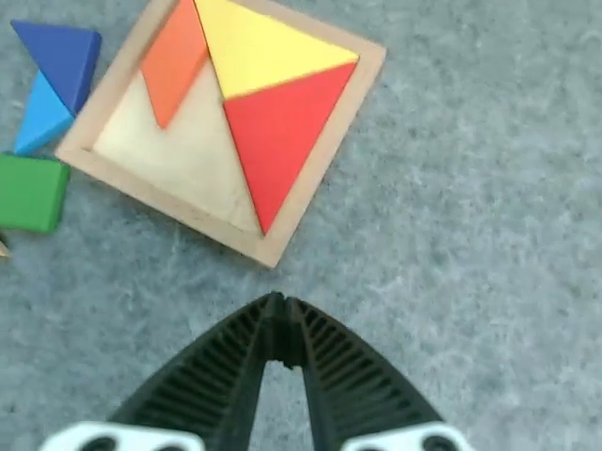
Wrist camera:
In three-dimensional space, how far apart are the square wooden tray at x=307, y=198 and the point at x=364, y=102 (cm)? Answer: 5.9 cm
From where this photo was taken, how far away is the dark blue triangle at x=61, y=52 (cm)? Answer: 21.8 cm
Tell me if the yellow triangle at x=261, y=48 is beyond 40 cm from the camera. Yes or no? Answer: no
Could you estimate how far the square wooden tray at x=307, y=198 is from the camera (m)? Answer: 0.198 m
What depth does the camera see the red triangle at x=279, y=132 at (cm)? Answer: 20.2 cm
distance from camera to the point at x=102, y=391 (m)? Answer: 0.193 m
